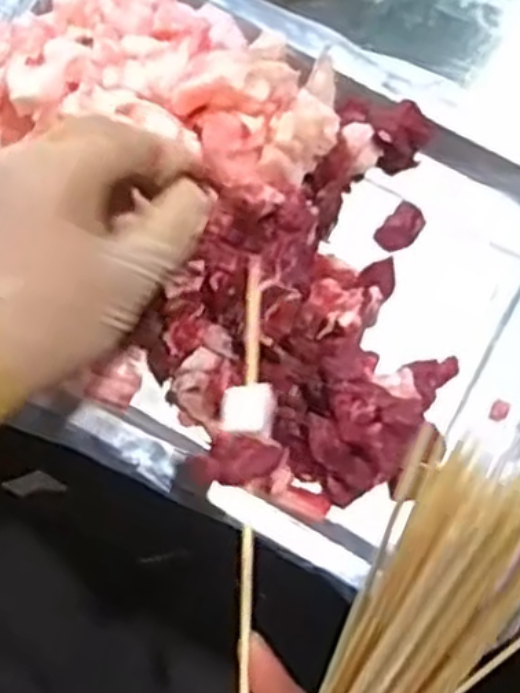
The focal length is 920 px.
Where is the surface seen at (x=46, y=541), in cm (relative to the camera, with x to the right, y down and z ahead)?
(-12.4, 11.3, 52.3)

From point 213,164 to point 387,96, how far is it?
0.303ft

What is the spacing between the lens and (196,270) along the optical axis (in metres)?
0.372

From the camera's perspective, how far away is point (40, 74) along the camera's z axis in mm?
372

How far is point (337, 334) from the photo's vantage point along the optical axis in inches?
15.09

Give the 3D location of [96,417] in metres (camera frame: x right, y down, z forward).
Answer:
(-0.067, 0.029, 0.369)

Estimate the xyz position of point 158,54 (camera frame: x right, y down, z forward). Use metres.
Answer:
(-0.043, -0.123, 0.381)

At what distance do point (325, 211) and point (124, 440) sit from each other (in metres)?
0.135

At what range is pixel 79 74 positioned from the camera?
1.256 ft

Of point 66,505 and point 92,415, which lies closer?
point 92,415

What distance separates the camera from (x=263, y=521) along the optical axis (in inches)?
14.05

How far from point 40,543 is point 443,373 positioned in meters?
0.260

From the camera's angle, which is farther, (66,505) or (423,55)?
(66,505)

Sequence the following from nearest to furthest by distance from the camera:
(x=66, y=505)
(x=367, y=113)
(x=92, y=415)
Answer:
(x=92, y=415) → (x=367, y=113) → (x=66, y=505)

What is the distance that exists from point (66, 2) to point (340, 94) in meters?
0.131

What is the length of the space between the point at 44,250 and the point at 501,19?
0.926ft

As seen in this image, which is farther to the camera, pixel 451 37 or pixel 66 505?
pixel 66 505

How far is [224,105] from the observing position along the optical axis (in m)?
0.380

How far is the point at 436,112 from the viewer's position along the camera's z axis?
414 mm

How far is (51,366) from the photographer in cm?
29.0

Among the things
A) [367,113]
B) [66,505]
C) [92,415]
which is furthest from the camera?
[66,505]

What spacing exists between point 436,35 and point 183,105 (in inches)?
5.76

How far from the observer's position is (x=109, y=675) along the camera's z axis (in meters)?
0.521
